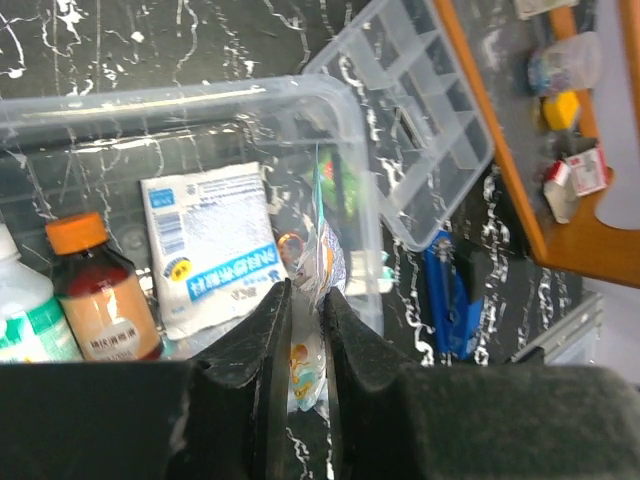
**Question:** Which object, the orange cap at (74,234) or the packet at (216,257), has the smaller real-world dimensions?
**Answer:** orange cap

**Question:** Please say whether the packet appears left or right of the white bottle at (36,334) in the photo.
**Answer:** right

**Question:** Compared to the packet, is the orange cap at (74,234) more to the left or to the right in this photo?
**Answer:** left

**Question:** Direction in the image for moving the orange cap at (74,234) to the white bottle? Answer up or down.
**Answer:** down

